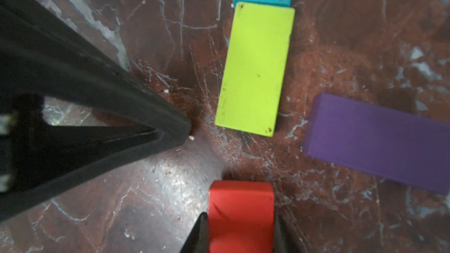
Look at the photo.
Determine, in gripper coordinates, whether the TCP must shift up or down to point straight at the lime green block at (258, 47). up
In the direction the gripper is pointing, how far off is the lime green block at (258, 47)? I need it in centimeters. 3.3 cm
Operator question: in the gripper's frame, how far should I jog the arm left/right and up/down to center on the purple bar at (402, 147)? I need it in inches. 2.8 in right, then 1.5 in up
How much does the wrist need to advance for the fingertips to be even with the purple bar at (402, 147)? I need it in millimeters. 6 mm
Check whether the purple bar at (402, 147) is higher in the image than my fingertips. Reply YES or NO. YES
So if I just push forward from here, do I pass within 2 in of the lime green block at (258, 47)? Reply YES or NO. NO
